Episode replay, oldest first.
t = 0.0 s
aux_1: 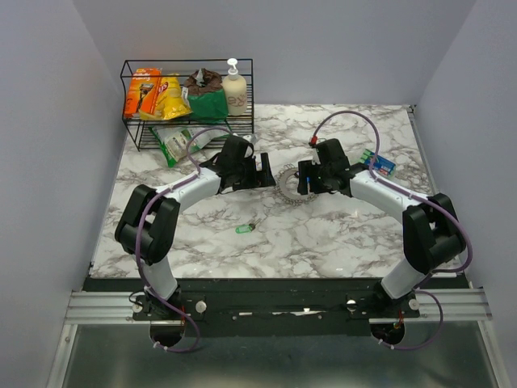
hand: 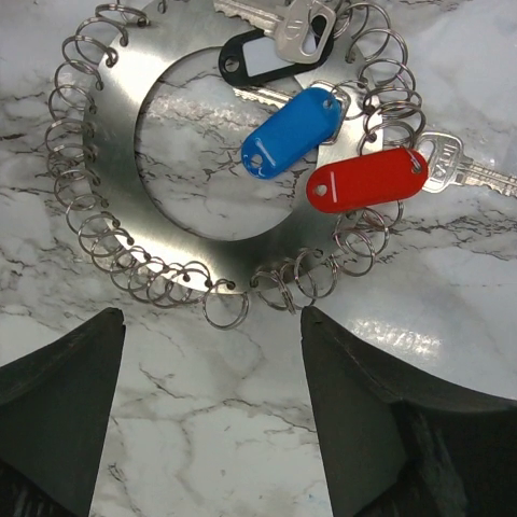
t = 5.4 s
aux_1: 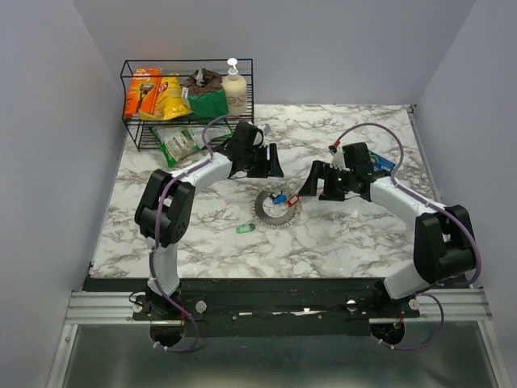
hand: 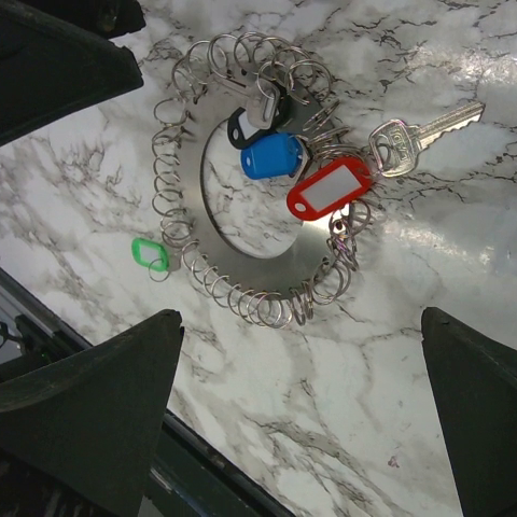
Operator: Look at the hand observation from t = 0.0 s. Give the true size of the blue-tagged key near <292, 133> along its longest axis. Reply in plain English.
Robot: Approximately 2.0 inches.
